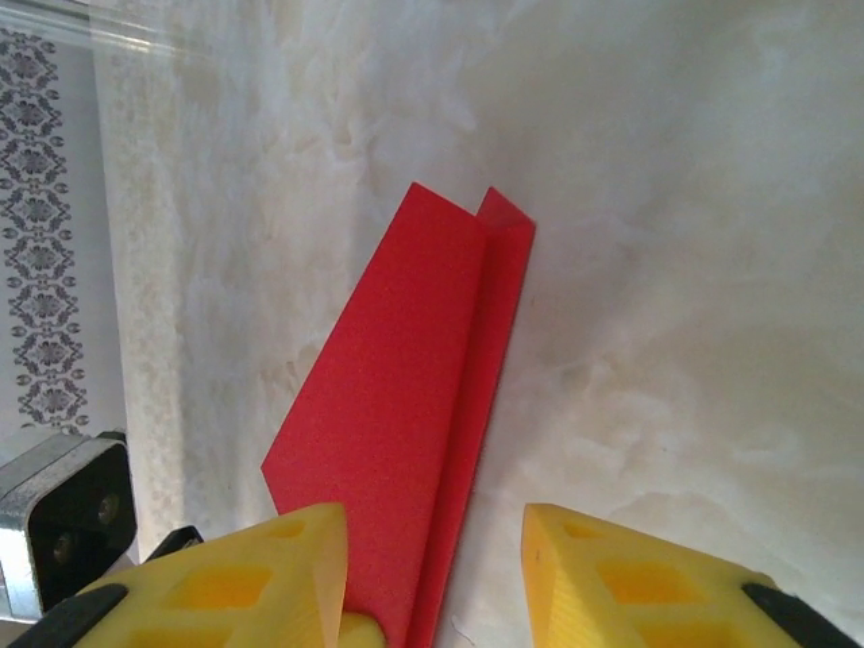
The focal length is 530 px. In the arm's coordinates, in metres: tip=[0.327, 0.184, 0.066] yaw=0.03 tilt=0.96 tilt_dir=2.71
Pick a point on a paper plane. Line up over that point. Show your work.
Paper plane: pixel (407, 392)
Spot straight below the gripper: (616, 464)
Error right in the picture ≈ -0.049 m
Error up in the picture ≈ 0.013 m
Picture right, in the arm's axes = (cos(yaw), sin(yaw)) = (cos(0.03), sin(0.03)) = (1.000, 0.030)
Picture up, in the arm's axes = (-sin(yaw), cos(yaw)) = (-0.030, 1.000)
Move = error right * picture right + error up * picture up = -0.049 * (1.000, 0.030) + 0.013 * (-0.030, 1.000) = (-0.049, 0.012) m
Target = tip + move = (0.327, 0.184) + (-0.049, 0.012) = (0.278, 0.196) m
Length of the move = sqrt((-0.049)^2 + 0.012^2) = 0.050 m
Lined up to begin with (within 0.02 m)? 0.050 >= 0.02, so no
